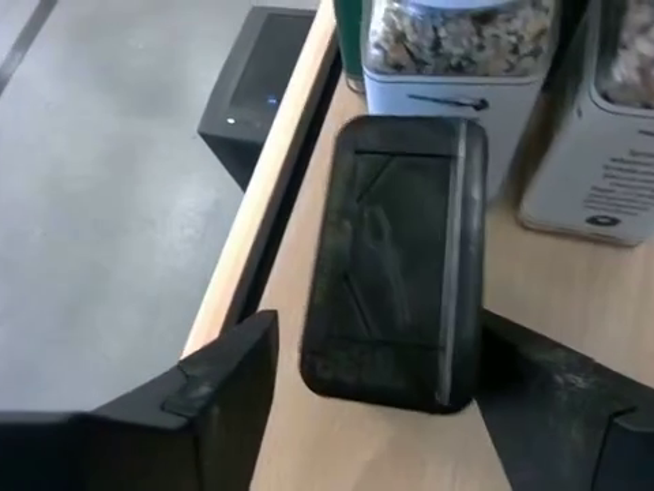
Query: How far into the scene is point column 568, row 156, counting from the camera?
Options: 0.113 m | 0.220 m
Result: 0.113 m
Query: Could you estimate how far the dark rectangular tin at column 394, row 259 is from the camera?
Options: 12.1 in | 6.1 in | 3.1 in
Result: 3.1 in
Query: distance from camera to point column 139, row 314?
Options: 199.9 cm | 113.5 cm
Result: 113.5 cm
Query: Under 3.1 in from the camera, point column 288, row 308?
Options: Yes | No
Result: No
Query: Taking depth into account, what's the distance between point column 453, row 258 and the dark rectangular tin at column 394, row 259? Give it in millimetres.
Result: 10 mm
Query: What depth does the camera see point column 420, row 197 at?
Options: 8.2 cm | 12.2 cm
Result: 8.2 cm
